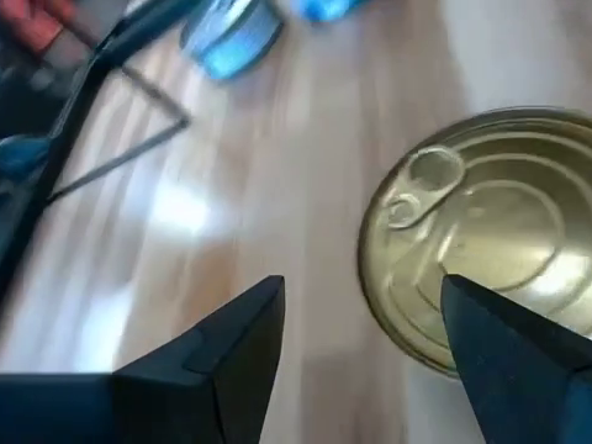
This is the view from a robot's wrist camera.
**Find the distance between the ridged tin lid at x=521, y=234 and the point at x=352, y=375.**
8.0 cm

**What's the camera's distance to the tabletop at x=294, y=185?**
21.9 cm

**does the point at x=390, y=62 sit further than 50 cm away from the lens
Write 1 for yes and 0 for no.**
0

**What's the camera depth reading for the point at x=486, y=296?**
8.6 cm

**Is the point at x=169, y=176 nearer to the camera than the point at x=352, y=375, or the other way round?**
the point at x=352, y=375

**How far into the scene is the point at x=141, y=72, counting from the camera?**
46.1 cm

